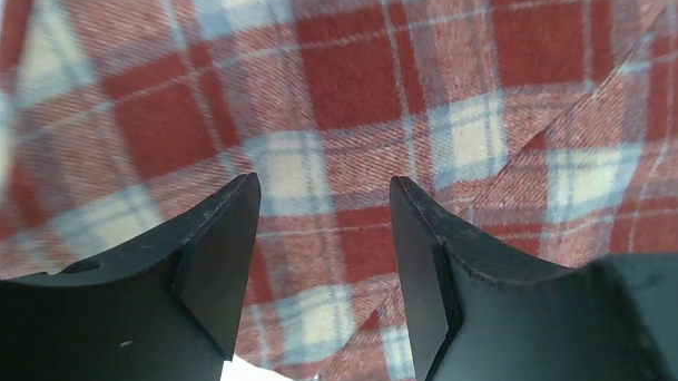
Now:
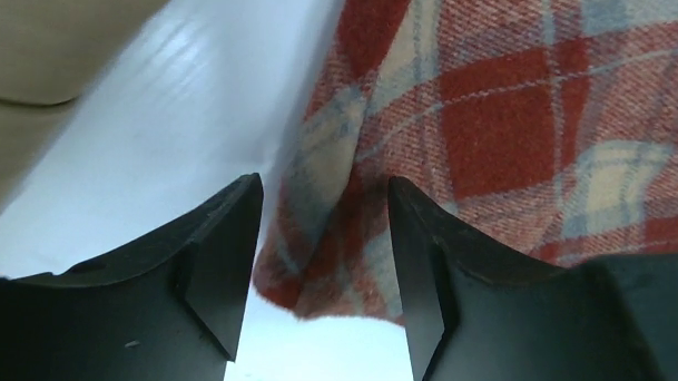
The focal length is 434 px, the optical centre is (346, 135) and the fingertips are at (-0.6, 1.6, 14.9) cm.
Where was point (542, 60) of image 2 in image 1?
[178, 61]
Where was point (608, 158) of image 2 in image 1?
[281, 147]
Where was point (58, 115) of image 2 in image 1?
out of view
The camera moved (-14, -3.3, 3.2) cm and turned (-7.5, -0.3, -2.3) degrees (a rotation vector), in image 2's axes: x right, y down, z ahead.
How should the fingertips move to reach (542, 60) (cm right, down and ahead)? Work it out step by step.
Same point in image 1: (178, 61)
Lens distortion: small
Without the rotation = (178, 61) rotated by (7.5, 0.3, 2.3) degrees = (180, -6)
Shift in x = 180 - 542 = -362 px
Pixels from centre = 180 - 346 = -166 px
Depth = (focal length * move right - pixels from centre * move ahead) / shift = (434 * (-14) - (-166) * 3.2) / (-362) = (-6076 - (-531.2)) / (-362) = -5544.8 / (-362) = 15.3 cm
Right of the camera = (x - centre x) * depth / focal length = (542 - 346) * 15.3 / 434 = 6.9 cm
Down from the camera = (y - centre y) * depth / focal length = (60 - 135) * 15.3 / 434 = -2.6 cm
From the fingertips = (right, down, depth) - fingertips = (6.9, -2.6, 15.3) - (-0.6, 1.6, 14.9) = (7.5, -4.2, 0.4) cm
Would closing now pinch that exact spot? no
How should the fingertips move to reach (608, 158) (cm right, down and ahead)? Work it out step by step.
Same point in image 1: (281, 147)
Lens distortion: small
Without the rotation = (281, 147) rotated by (7.5, 0.3, 2.3) degrees = (284, 87)
Shift in x = 284 - 608 = -324 px
Pixels from centre = 284 - 346 = -62 px
Depth = (focal length * move right - pixels from centre * move ahead) / shift = (434 * (-14) - (-62) * 3.2) / (-324) = (-6076 - (-198.4)) / (-324) = -5877.6 / (-324) = 18.1 cm
Right of the camera = (x - centre x) * depth / focal length = (608 - 346) * 18.1 / 434 = 10.9 cm
Down from the camera = (y - centre y) * depth / focal length = (158 - 135) * 18.1 / 434 = 1.0 cm
From the fingertips = (right, down, depth) - fingertips = (10.9, 1.0, 18.1) - (-0.6, 1.6, 14.9) = (11.5, -0.6, 3.2) cm
Would closing now pinch that exact spot? no
